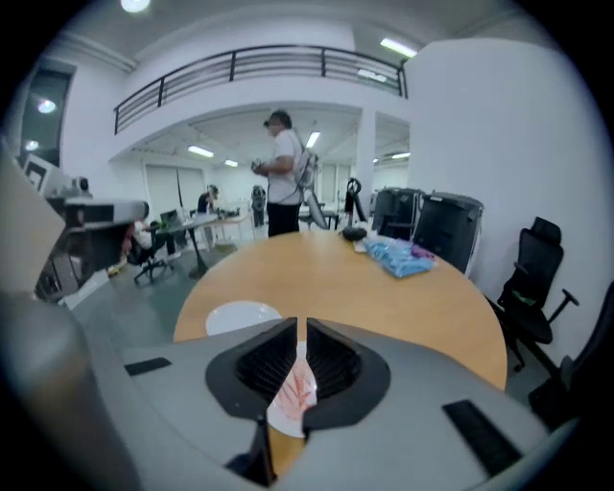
Along the viewing direction, how far away is the spot at x=201, y=246? (in centimeters) A rough figure will do. Don't use digits.
=> Two hundred ninety-seven centimetres
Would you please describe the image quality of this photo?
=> The photo has a wide fisheye look with dark rounded corners, and it is somewhat soft and lacking in fine detail.
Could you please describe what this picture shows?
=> A gripper points toward a round wooden table in a white-walled indoor workspace, with a person in a white top standing beyond the table, other people near desks in the background, black chairs to the right and a railed upper level above.
I want to know how far the empty plate at x=241, y=315 is from the camera. (in centimeters) A rough figure will do. Don't use digits.
=> Thirty centimetres
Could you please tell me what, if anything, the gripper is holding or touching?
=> Something pale with reddish markings is visible between and below the gripper's jaws, but it isn't clear whether they are gripping it.
Of the two, the spot at x=344, y=141 and the spot at x=377, y=339, which is closest to the camera?
=> The spot at x=377, y=339
